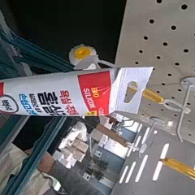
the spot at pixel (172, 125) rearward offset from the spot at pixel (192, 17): 8.9 inches
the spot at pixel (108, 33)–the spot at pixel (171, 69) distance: 4.7 inches
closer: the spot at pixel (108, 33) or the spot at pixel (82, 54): The spot at pixel (82, 54)
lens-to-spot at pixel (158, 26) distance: 9.9 inches
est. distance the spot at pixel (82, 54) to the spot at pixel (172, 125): 11.8 inches
